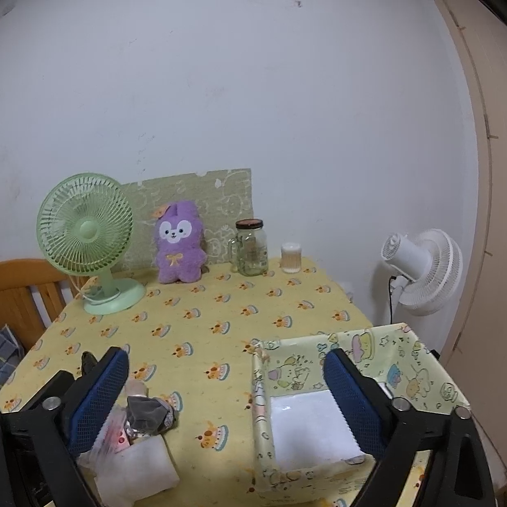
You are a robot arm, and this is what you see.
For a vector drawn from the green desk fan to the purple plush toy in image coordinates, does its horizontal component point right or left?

right

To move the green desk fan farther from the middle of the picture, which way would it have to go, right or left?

left

